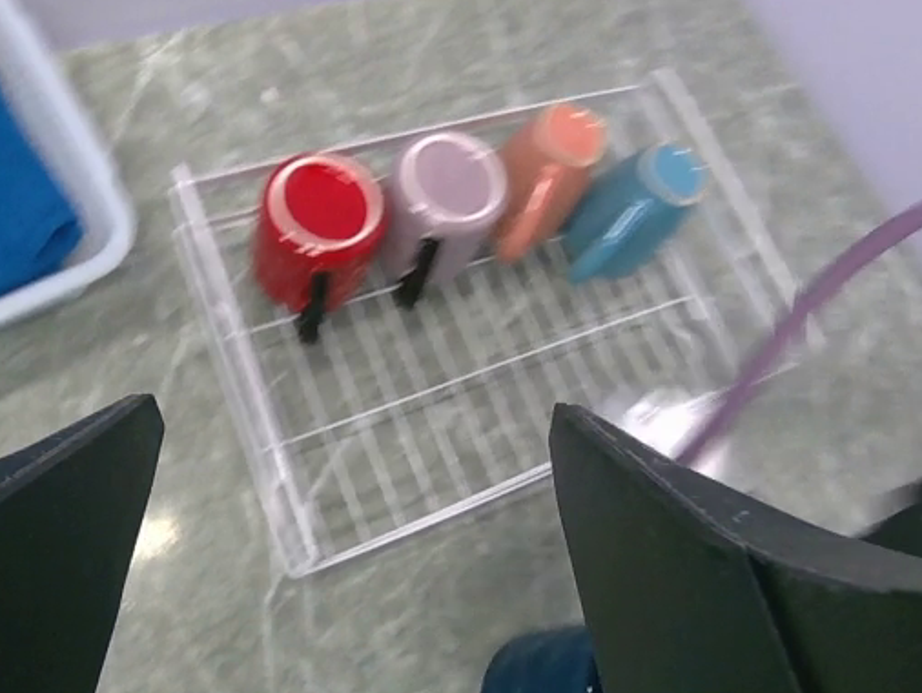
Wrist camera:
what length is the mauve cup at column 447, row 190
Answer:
11.6 cm
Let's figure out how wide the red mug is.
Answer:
7.7 cm
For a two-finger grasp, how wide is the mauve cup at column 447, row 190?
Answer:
7.7 cm
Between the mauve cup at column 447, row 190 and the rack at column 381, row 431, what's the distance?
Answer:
19.1 cm
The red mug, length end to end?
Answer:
11.0 cm
